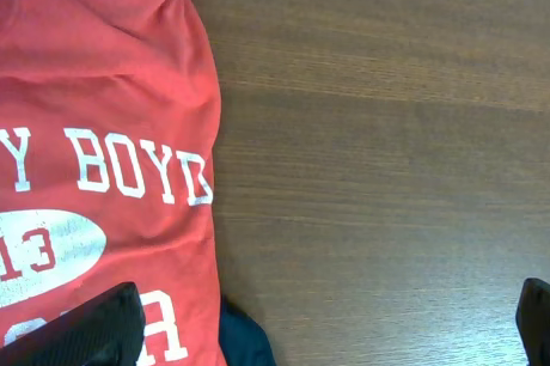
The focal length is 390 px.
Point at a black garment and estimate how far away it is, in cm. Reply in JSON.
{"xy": [243, 339], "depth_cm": 28.3}
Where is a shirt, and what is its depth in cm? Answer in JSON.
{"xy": [86, 98], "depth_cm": 24.6}
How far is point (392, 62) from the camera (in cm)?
32.2
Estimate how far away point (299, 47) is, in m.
0.307
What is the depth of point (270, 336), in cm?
29.9
